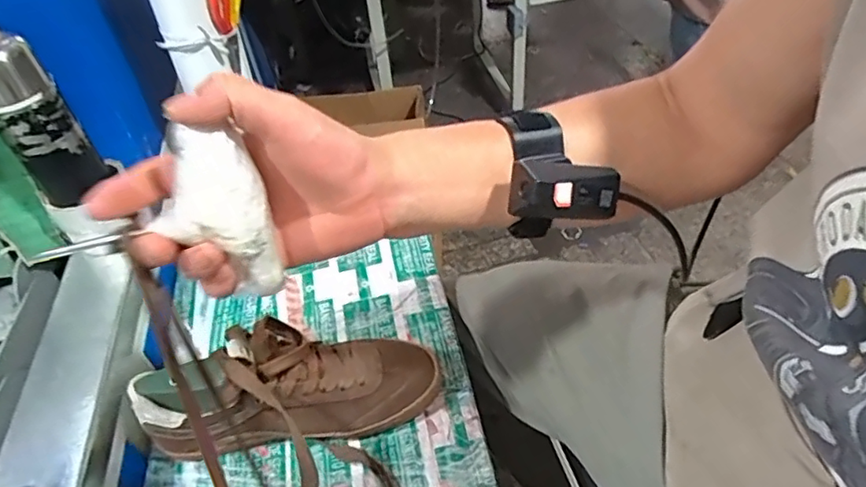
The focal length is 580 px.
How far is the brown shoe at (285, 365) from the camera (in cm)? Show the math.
Edge pixels: (130, 401), (437, 361)
Real size parallel to the image plane ≈ 28.7 cm
Size in pixels = √((437 − 130)² + (401 − 361)²) = 310 px
Distance = focal length × real size ÷ size in pixels = 580 × 28.7 ÷ 310 = 53.7 cm
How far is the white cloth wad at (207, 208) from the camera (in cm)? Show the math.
Edge pixels: (237, 134), (237, 293)
Real size parallel to the image plane ≈ 8.8 cm
Size in pixels = 293 − 134 = 159 px
Distance = focal length × real size ÷ size in pixels = 580 × 8.8 ÷ 159 = 32.1 cm
